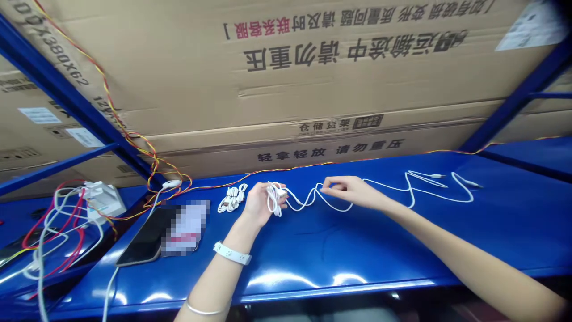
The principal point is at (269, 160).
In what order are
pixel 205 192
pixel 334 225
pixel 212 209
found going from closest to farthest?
pixel 334 225 → pixel 212 209 → pixel 205 192

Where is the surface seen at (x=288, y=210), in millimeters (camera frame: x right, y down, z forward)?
(47, 168, 357)

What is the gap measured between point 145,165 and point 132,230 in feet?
0.824

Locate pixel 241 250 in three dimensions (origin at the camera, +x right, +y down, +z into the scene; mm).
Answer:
(-47, 200, 238)

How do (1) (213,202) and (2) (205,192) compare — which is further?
(2) (205,192)

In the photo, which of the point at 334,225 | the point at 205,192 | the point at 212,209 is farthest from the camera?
the point at 205,192

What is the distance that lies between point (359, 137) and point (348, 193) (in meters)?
0.295

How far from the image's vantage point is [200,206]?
40.4 cm

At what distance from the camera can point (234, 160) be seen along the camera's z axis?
47.6cm

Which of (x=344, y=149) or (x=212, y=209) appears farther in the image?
(x=344, y=149)

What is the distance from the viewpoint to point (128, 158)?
452mm

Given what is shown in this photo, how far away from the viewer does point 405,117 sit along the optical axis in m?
0.401

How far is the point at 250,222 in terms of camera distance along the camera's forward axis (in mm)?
255

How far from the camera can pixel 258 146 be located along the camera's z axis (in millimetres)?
441

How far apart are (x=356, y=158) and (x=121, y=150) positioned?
77.6cm

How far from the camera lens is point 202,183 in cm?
50.8

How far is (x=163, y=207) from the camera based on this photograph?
1.276 ft

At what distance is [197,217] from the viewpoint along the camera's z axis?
0.400m

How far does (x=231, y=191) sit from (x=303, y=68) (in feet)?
1.453

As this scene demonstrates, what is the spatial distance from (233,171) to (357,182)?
1.254ft

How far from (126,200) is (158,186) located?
108 millimetres

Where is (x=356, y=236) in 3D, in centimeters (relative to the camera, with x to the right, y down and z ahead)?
(17.5, 20.3, 28.6)
